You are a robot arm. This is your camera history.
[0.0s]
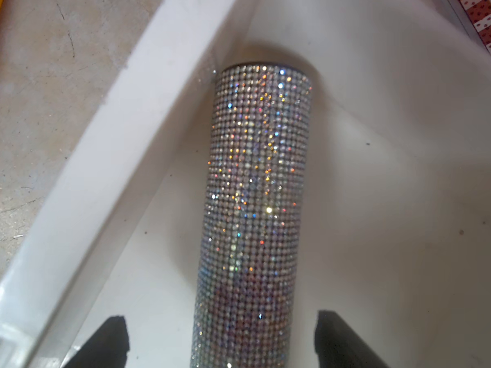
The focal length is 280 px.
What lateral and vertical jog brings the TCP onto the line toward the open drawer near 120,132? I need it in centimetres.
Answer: Left 2.6 cm, up 6.7 cm
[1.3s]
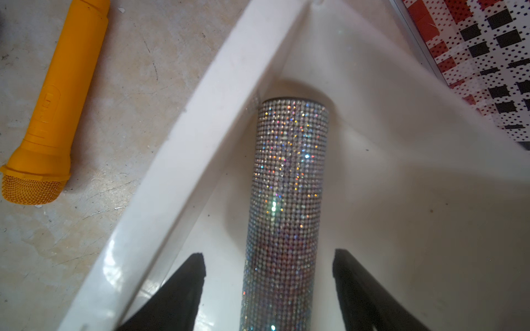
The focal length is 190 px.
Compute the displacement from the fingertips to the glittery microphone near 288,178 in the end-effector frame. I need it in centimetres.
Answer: Right 1.0 cm, up 3.9 cm, forward 1.9 cm
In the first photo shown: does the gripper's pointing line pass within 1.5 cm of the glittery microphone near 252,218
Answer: No
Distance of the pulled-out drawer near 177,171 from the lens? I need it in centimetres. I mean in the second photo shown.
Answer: 6.1 cm
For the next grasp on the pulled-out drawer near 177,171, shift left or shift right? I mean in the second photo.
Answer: Left
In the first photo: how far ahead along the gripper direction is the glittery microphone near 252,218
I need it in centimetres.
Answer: 2.6 cm
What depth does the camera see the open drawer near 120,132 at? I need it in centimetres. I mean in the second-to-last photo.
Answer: 7.1 cm
